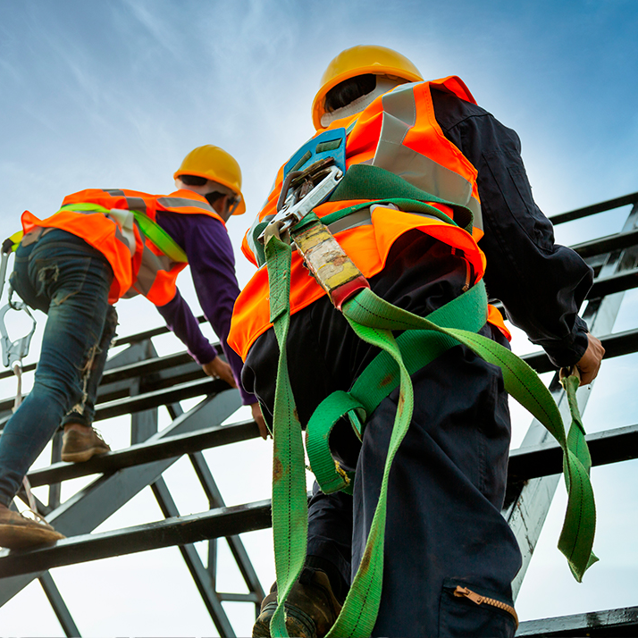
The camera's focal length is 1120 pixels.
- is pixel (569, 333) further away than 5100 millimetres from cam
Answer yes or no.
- No
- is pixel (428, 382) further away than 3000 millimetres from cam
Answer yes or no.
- No
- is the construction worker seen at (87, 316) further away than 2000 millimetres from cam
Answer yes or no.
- Yes
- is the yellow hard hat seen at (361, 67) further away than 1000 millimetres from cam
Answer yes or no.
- Yes
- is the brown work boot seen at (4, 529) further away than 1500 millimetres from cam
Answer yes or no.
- Yes
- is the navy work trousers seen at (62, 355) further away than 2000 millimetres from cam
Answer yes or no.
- Yes
